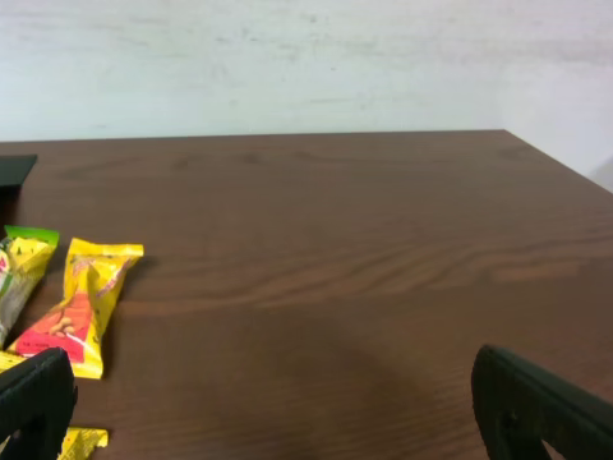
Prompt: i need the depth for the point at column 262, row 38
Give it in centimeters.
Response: Roughly 54.2 centimeters.

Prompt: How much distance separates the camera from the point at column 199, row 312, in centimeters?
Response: 32.0 centimeters from the camera.

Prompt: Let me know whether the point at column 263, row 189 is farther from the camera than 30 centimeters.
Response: yes

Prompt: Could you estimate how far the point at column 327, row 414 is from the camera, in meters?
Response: Approximately 0.263 meters.

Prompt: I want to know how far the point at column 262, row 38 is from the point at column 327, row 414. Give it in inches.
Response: Estimated: 18.4 inches.

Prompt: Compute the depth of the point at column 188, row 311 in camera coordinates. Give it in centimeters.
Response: I'd estimate 32.0 centimeters.

